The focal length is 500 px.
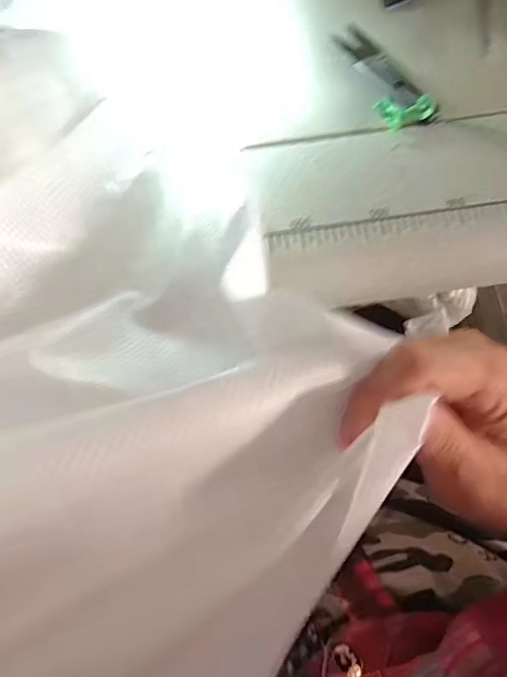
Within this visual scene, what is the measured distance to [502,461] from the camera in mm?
193

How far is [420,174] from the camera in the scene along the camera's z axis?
0.327 metres

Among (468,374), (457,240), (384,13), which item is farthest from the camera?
(384,13)

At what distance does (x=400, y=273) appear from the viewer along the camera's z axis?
31.6 centimetres

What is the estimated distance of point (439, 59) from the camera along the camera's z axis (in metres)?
0.340

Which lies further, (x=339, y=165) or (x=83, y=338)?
(x=339, y=165)

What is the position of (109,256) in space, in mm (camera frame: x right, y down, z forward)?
(-78, -44, 273)

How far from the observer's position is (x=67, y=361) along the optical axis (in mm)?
210

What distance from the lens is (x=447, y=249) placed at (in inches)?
12.44

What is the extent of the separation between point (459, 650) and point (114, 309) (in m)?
0.224

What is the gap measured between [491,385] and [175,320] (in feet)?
0.479

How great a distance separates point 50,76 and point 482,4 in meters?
0.301

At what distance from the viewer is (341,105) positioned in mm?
341

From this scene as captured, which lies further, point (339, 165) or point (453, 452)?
point (339, 165)

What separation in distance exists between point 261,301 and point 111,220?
4.70 inches

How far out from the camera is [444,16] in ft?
1.164

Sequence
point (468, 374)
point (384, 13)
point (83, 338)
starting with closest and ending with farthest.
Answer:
point (468, 374), point (83, 338), point (384, 13)

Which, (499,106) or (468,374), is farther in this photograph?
(499,106)

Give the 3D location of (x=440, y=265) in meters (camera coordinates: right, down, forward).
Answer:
(0.118, -0.046, 0.318)

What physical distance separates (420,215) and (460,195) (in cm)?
3.0

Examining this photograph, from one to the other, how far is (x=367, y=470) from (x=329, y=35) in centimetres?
32.3

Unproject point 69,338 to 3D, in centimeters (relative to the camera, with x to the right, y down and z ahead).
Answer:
(-8.3, 0.0, 22.6)

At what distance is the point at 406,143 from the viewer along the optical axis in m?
0.332
